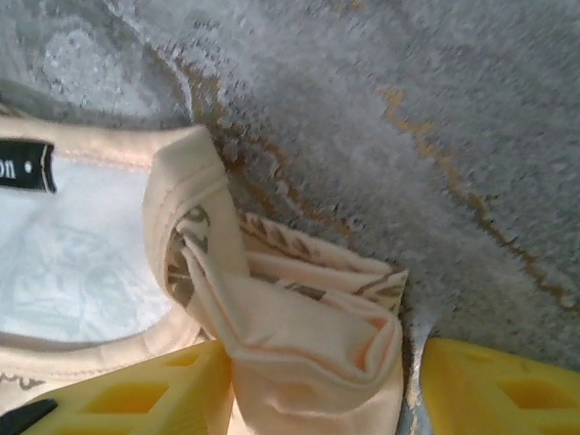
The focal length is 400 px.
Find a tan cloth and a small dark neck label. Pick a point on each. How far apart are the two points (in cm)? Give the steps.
Tan cloth: pixel (301, 310), depth ≈ 8.6 cm
Small dark neck label: pixel (26, 159), depth ≈ 11.9 cm
Gap across the image ≈ 9.3 cm
Depth gap = 11.9 − 8.6 = 3.3 cm
Straight-line distance = √(gap across the image² + depth gap²) = √(9.3² + 3.3²) = 9.9 cm
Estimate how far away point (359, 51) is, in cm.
8.2
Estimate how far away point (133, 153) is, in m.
0.11
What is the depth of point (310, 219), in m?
0.10
